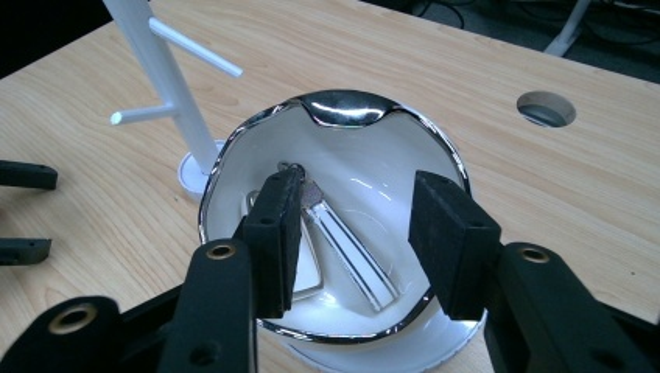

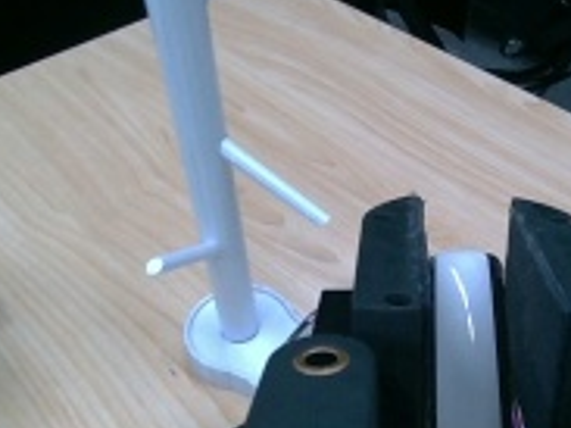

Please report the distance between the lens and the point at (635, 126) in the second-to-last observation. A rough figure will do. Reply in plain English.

Its depth is about 289 millimetres.

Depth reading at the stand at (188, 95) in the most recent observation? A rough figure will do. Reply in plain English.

Roughly 263 millimetres.

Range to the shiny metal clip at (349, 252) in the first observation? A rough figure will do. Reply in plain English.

193 millimetres or so.

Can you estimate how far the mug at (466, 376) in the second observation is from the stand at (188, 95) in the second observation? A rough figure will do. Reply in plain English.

About 196 millimetres apart.

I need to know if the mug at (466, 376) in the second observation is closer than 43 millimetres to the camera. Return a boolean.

False

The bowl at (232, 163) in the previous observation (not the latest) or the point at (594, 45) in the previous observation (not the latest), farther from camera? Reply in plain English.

The point at (594, 45) in the previous observation (not the latest), by depth.

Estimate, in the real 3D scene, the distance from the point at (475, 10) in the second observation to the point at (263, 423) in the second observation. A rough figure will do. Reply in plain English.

It comes to 1691 millimetres.

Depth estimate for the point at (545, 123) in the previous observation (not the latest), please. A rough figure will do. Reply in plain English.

Close to 313 millimetres.

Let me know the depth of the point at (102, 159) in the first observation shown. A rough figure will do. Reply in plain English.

Close to 318 millimetres.

